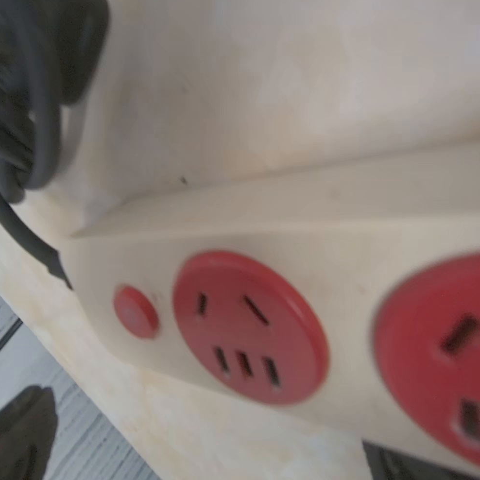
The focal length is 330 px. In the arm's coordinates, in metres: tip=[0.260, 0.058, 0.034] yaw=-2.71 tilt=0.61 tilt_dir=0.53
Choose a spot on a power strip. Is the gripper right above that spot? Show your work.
Power strip: pixel (374, 294)
Spot straight below the gripper: (231, 338)
Error right in the image ≈ 0.034 m
Error up in the image ≈ 0.056 m
Image right, in the arm's axes = (cos(yaw), sin(yaw)) = (cos(-2.71), sin(-2.71)) = (-0.908, -0.418)
Image up, in the arm's axes = (-sin(yaw), cos(yaw)) = (0.418, -0.908)
Move = error right × image right + error up × image up = 0.034 × (-0.908, -0.418) + 0.056 × (0.418, -0.908) = (-0.007, -0.065) m
Target = tip + move = (0.260, 0.058) + (-0.007, -0.065) = (0.253, -0.007) m
Length of the move = √((-0.007)² + (-0.065)²) = 0.065 m
Lined up (within 0.02 m)? 0.065 ≥ 0.02, so no
